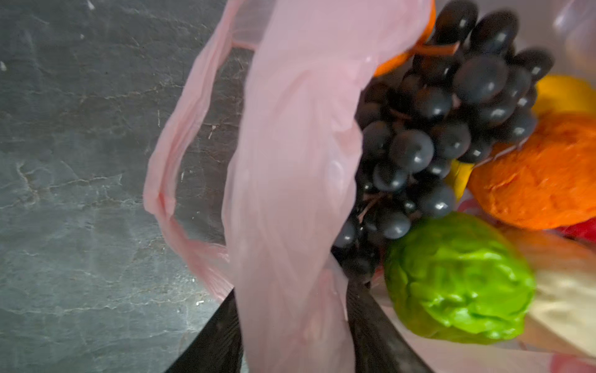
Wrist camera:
What distance separates the point at (486, 207) from the camera? Reply in plain English. -> It's roughly 129 mm from the lens.
Tell me the distance between the camera and the point at (520, 214). Reply in plain English. -> Estimated at 119 mm.
Between the point at (486, 207) and the point at (520, 214), what's the distance? Reply in plain English. -> Close to 15 mm.
Checking: how far is the point at (527, 154) from my camera right now? Reply in plain English. -> Estimated at 115 mm.
Less than 200 mm from the camera: is that where the point at (207, 138) is? True or false? -> true
Looking at this photo, what's the depth of the point at (194, 250)? Reply in plain English. -> Close to 132 mm.
